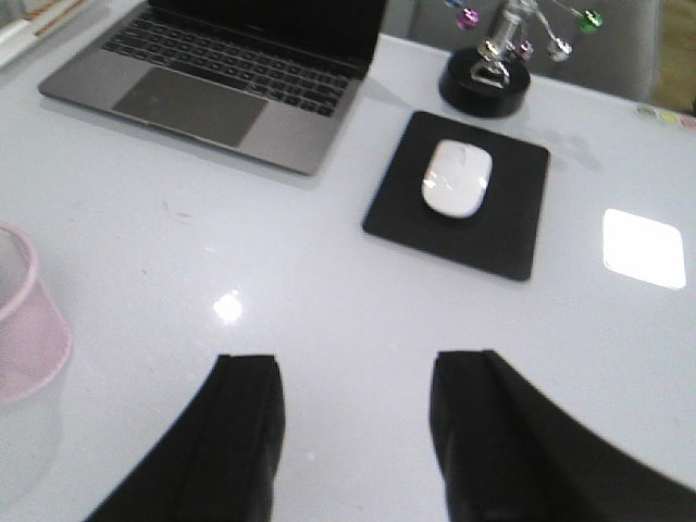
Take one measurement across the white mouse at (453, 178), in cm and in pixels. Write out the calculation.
Real size ≈ 6.0 cm
Edges: (427, 169), (486, 189)
Size in the image = √((486 - 427)² + (189 - 169)²) = 62 px
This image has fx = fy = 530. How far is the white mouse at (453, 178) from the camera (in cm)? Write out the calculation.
Depth = focal length · real size / size in the image = 530 · 6.0 / 62 = 51.3 cm
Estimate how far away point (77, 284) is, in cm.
42.9
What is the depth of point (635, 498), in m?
0.066
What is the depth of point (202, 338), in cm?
41.4
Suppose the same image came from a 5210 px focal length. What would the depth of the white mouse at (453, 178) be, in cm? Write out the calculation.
Depth = focal length · real size / size in the image = 5210 · 6.0 / 62 = 504.2 cm
